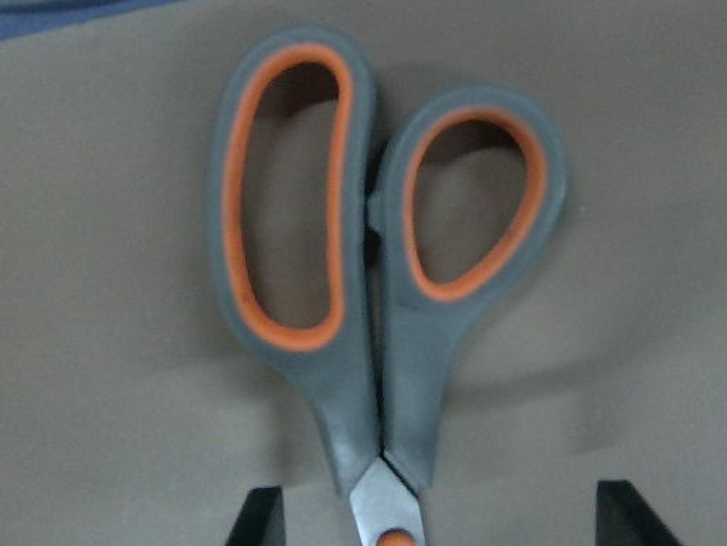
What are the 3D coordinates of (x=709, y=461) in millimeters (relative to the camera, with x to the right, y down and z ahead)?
(89, 49, 166)

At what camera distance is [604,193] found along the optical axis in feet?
0.508

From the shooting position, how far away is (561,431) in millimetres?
163

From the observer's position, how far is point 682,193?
0.156 metres

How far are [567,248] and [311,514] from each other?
9.0 cm

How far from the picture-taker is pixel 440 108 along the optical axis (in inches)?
5.62

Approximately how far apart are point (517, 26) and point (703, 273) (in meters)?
0.075

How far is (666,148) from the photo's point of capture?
0.154 metres

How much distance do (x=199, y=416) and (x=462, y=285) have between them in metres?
0.070

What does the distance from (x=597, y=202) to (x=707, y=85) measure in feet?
0.123

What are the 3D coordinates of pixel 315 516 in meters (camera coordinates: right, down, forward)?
(-0.012, 0.060, 0.163)

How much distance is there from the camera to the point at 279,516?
5.83 inches

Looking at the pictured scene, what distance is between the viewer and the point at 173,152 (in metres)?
0.149

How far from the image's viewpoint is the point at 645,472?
166 mm

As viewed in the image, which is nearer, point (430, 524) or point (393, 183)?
point (393, 183)

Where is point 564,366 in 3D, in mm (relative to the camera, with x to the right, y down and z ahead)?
(50, 23, 160)

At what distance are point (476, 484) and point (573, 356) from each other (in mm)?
40

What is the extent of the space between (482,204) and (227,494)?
0.093 meters

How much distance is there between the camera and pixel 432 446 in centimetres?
15.1
